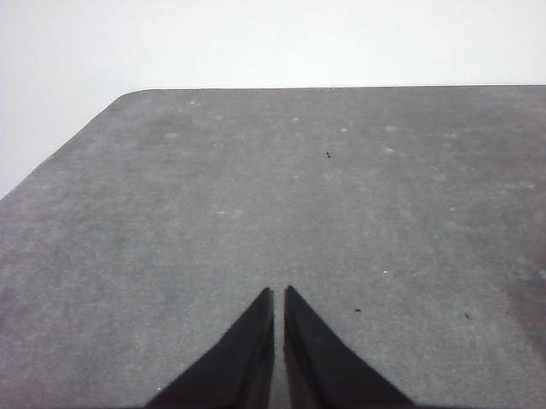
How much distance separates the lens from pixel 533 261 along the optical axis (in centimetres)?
30.8

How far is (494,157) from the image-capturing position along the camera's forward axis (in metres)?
0.463

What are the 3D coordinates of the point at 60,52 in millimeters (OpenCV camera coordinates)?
(-364, -261, 677)

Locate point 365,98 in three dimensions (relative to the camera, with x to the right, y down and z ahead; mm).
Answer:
(157, -181, 661)

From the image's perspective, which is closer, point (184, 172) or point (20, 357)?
point (20, 357)

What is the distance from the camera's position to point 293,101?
0.657m

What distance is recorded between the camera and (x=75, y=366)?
0.790ft

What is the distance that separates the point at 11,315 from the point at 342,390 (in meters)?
0.288

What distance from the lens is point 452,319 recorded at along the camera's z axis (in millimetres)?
263

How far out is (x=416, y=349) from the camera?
244 millimetres

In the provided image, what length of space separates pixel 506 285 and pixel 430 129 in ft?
1.003

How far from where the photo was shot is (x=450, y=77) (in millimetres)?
709

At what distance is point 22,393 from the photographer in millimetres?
226

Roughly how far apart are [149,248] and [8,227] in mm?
144

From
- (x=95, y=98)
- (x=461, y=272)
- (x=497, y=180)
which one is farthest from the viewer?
(x=95, y=98)

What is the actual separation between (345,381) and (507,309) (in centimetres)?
24.9

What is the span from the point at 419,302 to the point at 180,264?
0.604 ft

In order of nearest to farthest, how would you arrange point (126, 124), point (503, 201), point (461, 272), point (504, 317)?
point (504, 317) → point (461, 272) → point (503, 201) → point (126, 124)

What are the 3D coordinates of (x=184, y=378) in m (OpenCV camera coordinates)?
(-0.017, 0.033, 0.075)

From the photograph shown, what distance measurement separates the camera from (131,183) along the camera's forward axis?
0.432 meters

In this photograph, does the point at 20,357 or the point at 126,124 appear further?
the point at 126,124

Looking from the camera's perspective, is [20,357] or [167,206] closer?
[20,357]

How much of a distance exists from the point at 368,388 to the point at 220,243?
10.82 inches
